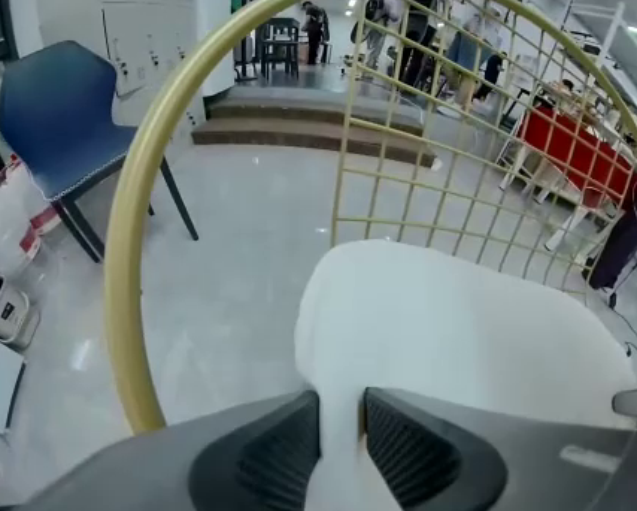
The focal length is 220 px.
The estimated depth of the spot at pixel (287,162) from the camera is 133.4 cm.
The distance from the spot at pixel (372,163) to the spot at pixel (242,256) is 107.3 cm.
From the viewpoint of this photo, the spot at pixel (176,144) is 128.0 cm away.
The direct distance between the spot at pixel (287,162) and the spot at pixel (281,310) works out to 98.9 cm.
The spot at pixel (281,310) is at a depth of 67.0 cm.
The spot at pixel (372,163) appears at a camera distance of 143.2 cm.
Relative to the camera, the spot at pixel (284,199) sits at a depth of 106.3 cm.
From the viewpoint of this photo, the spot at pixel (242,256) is 80.5 cm away.
